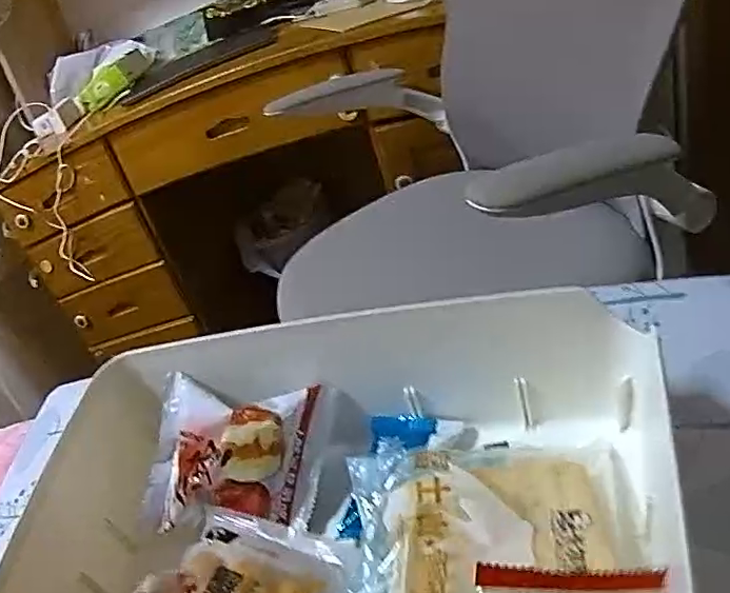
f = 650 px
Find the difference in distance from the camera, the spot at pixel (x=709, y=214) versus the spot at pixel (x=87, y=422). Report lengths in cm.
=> 31.7
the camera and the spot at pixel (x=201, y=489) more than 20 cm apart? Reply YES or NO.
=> YES
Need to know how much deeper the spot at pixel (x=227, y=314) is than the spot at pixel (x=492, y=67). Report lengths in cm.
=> 67.0
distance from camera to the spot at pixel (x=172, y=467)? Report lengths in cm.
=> 35.4
